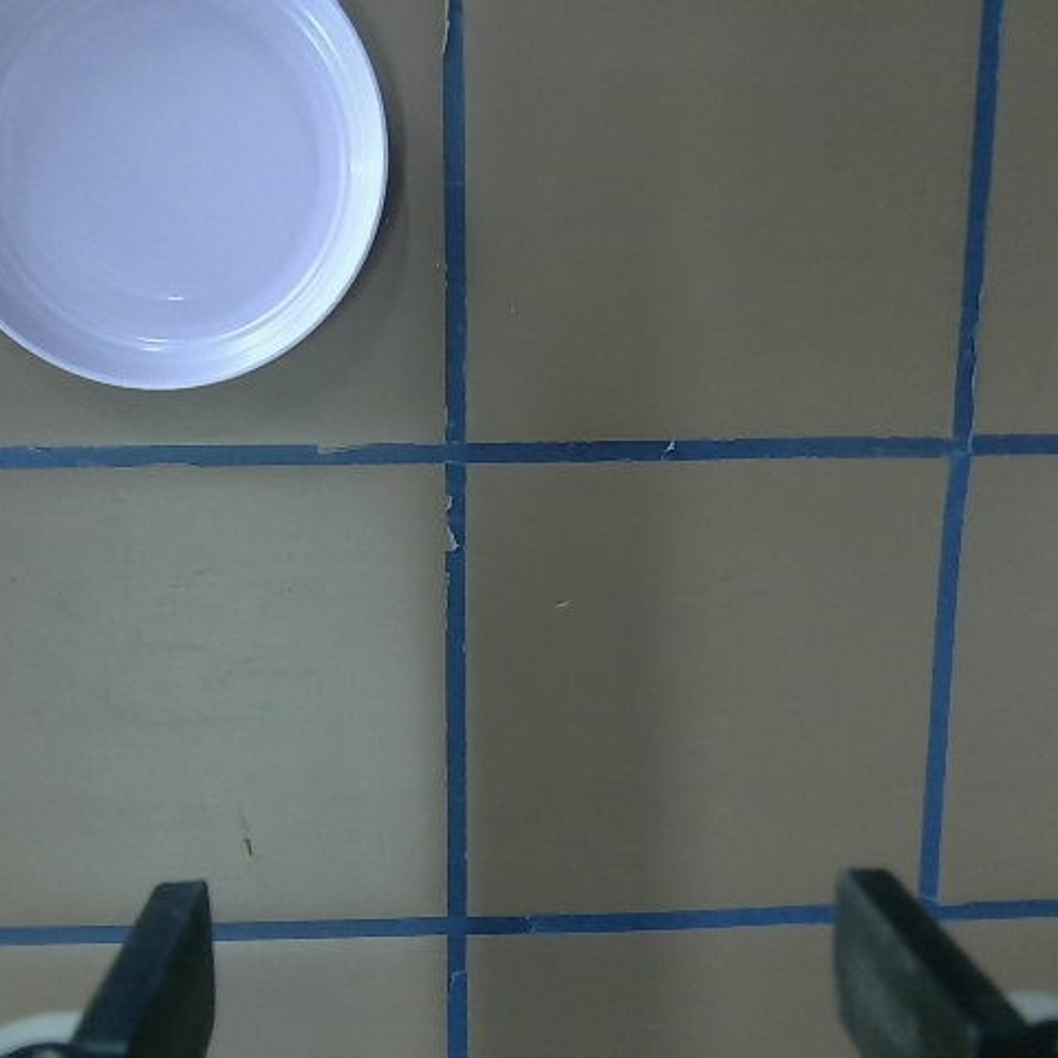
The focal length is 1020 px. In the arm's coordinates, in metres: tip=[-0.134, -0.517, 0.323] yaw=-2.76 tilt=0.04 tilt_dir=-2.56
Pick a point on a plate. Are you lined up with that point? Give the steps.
Plate: pixel (155, 175)
Spot straight below the gripper: (444, 579)
Gap right in the picture ~ -0.127 m
Gap up in the picture ~ 0.188 m
Picture right, in the arm's axes = (cos(yaw), sin(yaw)) = (cos(-2.76), sin(-2.76)) = (-0.928, -0.372)
Picture up, in the arm's axes = (-sin(yaw), cos(yaw)) = (0.372, -0.928)
Move = gap right * picture right + gap up * picture up = -0.127 * (-0.928, -0.372) + 0.188 * (0.372, -0.928) = (0.188, -0.127) m
New position = tip + move = (-0.134, -0.517) + (0.188, -0.127) = (0.054, -0.644) m
Distance to move = sqrt(0.188**2 + (-0.127)**2) = 0.227 m
Lined up (within 0.02 m)? 0.227 >= 0.02, so no
